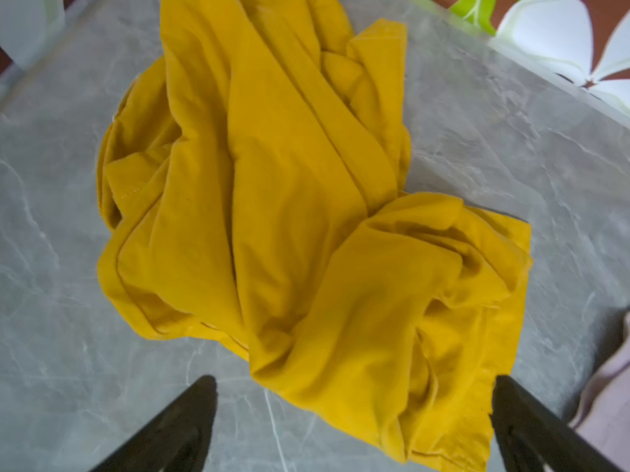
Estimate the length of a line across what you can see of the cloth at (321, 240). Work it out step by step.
Actual size ≈ 24.9 cm
Endpoints: (263, 385), (406, 33)
Apparent size = √((406 - 263)² + (385 - 33)²) = 380 px
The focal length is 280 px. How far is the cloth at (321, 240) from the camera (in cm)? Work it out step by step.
Distance from the camera = focal length · actual size / apparent size = 280 · 24.9 / 380 = 18.3 cm
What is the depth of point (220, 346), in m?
0.189
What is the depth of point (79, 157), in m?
0.200
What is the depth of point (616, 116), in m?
0.288
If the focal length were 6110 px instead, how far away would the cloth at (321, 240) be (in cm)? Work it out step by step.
Distance from the camera = focal length · actual size / apparent size = 6110 · 24.9 / 380 = 400.4 cm
